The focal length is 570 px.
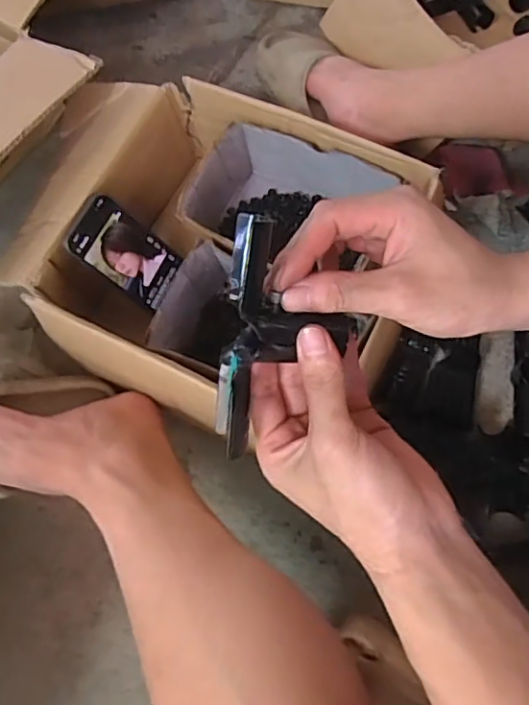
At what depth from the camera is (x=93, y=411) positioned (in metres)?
0.554

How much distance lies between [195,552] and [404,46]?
0.597 m

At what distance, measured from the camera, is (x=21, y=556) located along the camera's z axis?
2.044 feet

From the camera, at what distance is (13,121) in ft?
1.898

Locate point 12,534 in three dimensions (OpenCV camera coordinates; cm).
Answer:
(-24.2, 16.3, 62.9)

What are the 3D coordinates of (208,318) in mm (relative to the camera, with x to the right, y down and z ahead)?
(-59, -48, 650)

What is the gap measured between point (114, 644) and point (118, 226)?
38.6cm

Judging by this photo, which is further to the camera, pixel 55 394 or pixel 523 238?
pixel 523 238

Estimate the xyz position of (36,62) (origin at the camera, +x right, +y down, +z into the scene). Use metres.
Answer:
(-0.258, -0.336, 0.619)

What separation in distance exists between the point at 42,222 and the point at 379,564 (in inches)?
18.65

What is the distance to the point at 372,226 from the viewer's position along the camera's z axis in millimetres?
292

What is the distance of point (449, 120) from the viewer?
56.8cm

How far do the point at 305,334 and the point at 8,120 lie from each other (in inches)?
18.33

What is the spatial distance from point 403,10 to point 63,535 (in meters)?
0.693

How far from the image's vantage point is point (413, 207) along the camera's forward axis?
286 millimetres

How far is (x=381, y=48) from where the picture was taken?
0.672m

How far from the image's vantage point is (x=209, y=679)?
40.4 centimetres

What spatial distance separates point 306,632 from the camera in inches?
17.08

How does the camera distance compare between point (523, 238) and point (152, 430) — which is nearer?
point (152, 430)

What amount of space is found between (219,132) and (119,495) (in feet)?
1.420
